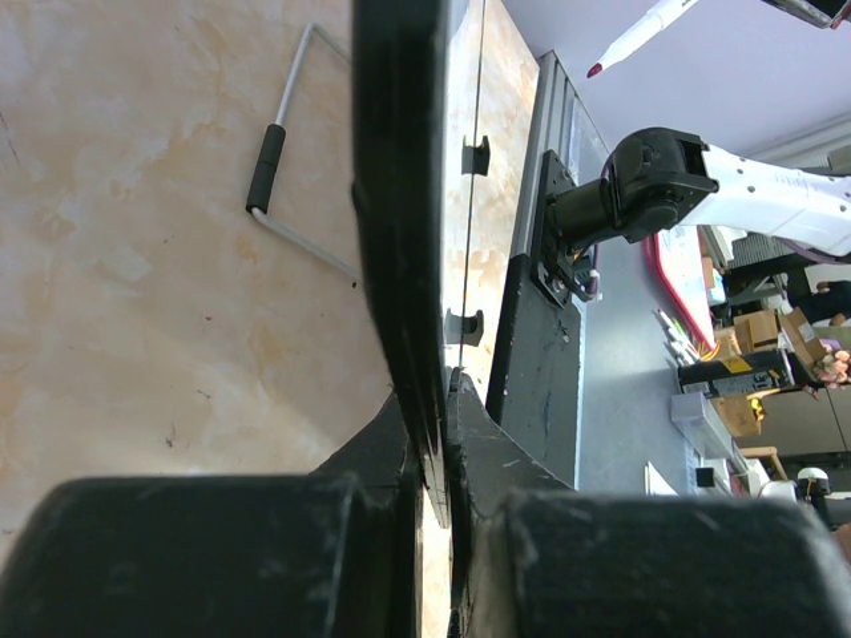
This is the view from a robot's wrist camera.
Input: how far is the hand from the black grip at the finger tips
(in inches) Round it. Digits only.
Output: 7
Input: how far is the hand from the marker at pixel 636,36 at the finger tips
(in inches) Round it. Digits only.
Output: 7
